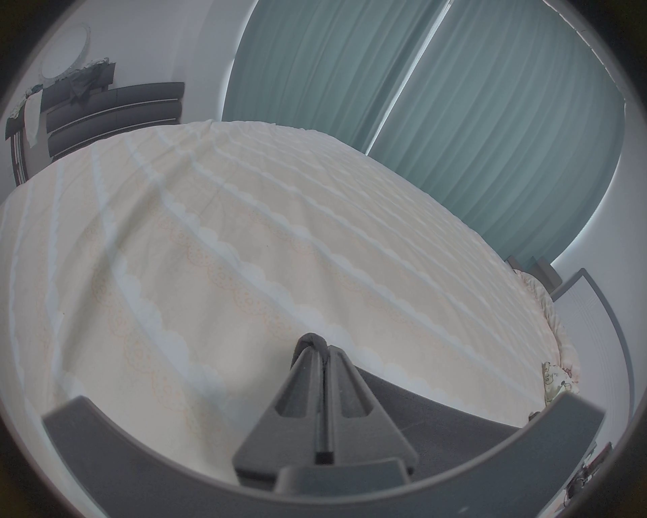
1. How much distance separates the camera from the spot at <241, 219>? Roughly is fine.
170 millimeters, roughly.
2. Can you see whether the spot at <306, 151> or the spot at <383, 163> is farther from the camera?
The spot at <383, 163> is farther.
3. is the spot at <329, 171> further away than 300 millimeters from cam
yep
